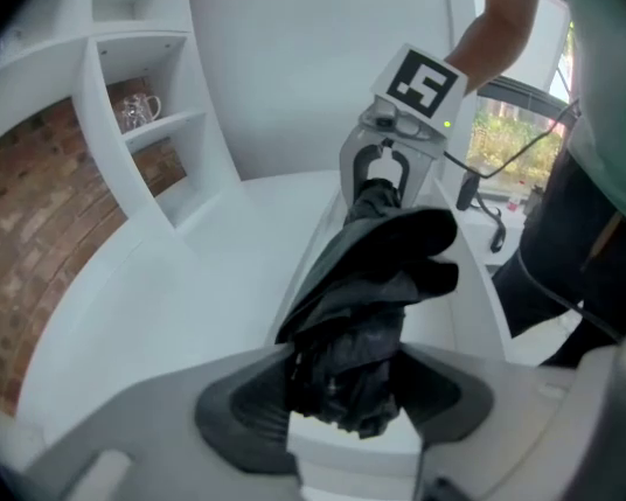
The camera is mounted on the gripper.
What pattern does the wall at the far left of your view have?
Reddish-brown brick pattern
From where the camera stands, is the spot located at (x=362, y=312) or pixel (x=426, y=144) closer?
the spot located at (x=362, y=312)
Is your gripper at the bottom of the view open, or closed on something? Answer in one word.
Closed
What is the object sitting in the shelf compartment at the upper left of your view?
It is a clear glass mug or jug with a handle.
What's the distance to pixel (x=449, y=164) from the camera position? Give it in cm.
55.1 centimetres
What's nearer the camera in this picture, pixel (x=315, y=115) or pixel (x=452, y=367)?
pixel (x=452, y=367)
